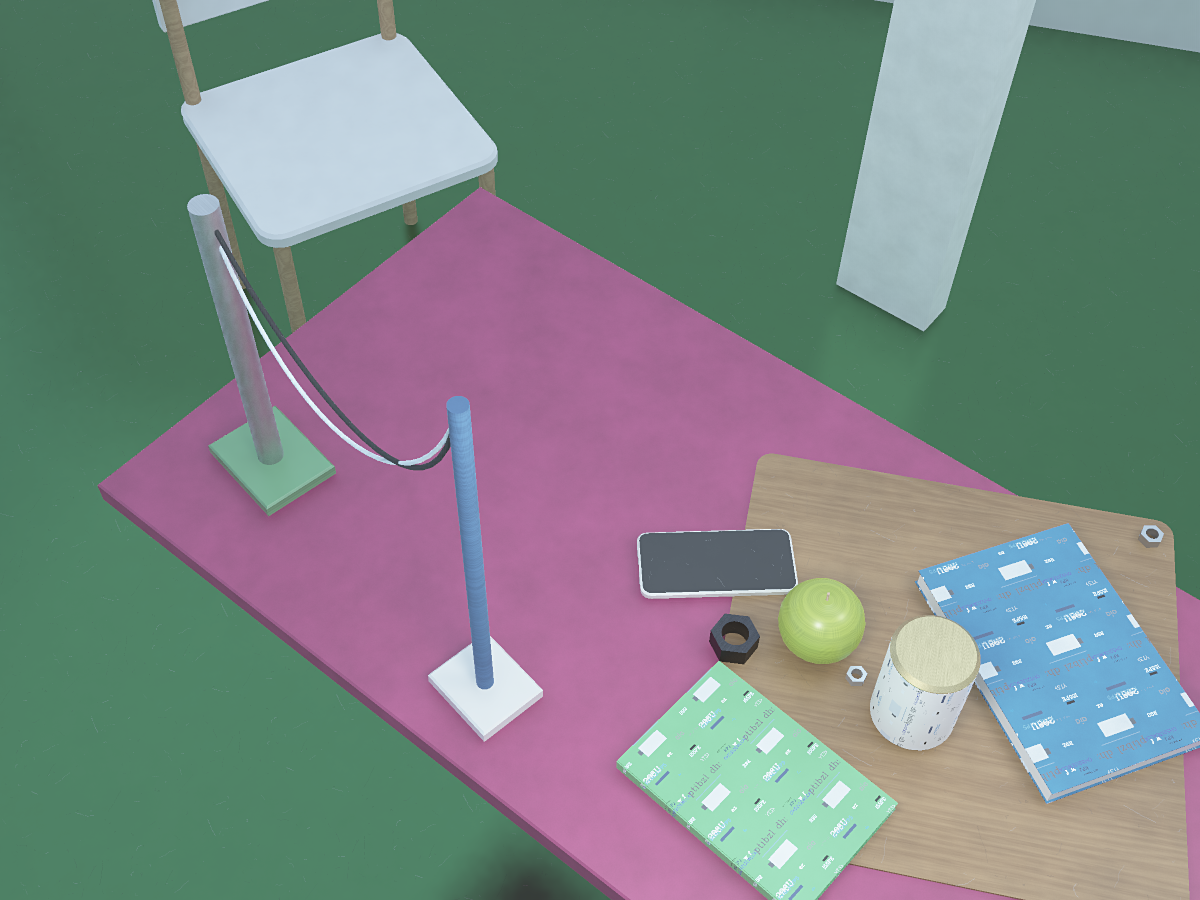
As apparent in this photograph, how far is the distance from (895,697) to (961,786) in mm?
106

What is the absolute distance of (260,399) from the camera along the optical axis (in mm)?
1327

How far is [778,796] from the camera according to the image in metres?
1.20

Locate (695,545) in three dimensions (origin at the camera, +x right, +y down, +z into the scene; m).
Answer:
(0.090, 0.090, 1.355)

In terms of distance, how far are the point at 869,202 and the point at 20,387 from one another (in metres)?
1.65

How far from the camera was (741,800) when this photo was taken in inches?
46.95

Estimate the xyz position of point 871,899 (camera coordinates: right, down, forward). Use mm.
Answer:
(220, 364, 1158)

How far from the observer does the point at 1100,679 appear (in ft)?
4.14

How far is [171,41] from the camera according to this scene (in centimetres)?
241.2

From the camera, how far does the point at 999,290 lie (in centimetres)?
290.8

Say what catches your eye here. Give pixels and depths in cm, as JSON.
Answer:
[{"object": "nut", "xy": [1154, 533], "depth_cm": 137.6}]

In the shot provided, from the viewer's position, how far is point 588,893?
6.963 ft

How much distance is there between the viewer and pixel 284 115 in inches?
98.49

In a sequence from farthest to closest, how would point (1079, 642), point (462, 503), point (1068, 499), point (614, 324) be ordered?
point (1068, 499)
point (614, 324)
point (1079, 642)
point (462, 503)

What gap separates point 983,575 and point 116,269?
6.976ft

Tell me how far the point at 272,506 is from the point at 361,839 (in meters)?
0.96

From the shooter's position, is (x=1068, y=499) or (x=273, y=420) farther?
(x=1068, y=499)

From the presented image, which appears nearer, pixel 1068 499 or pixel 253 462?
pixel 253 462
